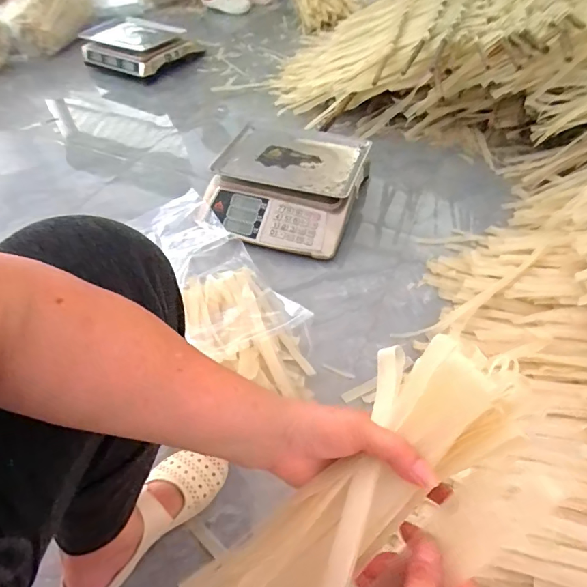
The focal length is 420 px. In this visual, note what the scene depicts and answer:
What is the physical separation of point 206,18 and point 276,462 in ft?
7.46

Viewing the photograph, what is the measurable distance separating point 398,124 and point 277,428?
3.788 feet

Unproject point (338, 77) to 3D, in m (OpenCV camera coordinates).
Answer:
(0.137, -0.663, 1.285)

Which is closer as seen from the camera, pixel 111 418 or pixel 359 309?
pixel 111 418

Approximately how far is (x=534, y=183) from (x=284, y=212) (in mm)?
644

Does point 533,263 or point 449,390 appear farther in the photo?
point 533,263

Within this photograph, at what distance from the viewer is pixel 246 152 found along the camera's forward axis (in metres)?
1.03

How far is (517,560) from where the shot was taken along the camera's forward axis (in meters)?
0.51

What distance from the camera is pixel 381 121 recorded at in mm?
1256

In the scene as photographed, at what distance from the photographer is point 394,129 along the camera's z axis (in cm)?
125.5

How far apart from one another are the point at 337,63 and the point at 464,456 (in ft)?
4.35

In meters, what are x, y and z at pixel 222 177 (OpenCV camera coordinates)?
(-0.166, -0.271, 0.982)

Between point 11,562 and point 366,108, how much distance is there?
1.30m

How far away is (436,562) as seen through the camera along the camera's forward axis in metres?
0.29

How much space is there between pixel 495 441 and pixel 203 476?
1.434ft

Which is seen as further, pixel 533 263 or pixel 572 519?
pixel 533 263

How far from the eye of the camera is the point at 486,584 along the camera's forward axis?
50.5 centimetres

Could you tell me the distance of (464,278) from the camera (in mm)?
857

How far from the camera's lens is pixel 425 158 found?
1175mm

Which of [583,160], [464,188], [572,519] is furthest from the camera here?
[464,188]

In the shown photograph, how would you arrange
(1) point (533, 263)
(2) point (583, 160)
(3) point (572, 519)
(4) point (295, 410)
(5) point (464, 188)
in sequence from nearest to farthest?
1. (4) point (295, 410)
2. (3) point (572, 519)
3. (1) point (533, 263)
4. (2) point (583, 160)
5. (5) point (464, 188)

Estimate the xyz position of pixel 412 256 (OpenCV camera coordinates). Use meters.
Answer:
(0.264, -0.082, 0.927)

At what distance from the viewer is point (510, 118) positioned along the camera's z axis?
1.17 meters
